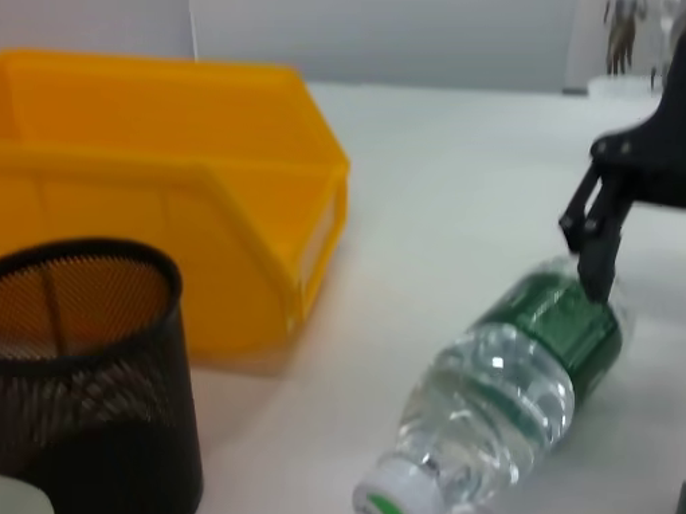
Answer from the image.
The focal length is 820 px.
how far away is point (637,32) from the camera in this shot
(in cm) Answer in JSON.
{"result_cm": 233}
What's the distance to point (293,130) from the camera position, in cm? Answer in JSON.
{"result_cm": 48}
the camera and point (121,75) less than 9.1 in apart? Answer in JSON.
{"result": false}
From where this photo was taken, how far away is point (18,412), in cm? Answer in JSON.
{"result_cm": 27}
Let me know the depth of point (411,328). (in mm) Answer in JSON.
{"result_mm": 450}
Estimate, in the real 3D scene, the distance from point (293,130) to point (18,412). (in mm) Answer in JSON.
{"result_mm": 255}
